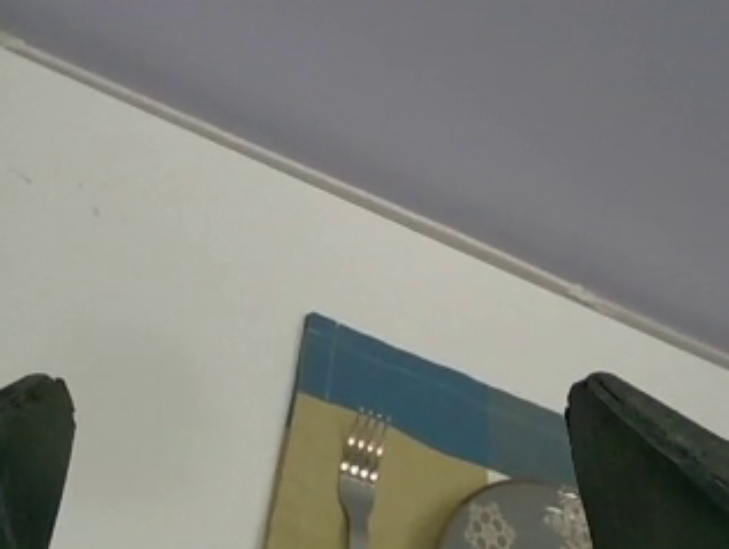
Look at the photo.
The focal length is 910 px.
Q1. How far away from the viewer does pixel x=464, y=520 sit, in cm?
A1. 55.1 centimetres.

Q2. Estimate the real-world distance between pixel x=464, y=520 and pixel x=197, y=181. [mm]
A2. 322 millimetres.

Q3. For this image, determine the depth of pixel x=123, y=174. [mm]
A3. 658 millimetres.

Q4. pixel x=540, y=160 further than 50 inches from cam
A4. No.

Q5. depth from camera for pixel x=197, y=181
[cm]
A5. 69.2 centimetres.

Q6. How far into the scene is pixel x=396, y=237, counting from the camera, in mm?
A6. 756 millimetres.

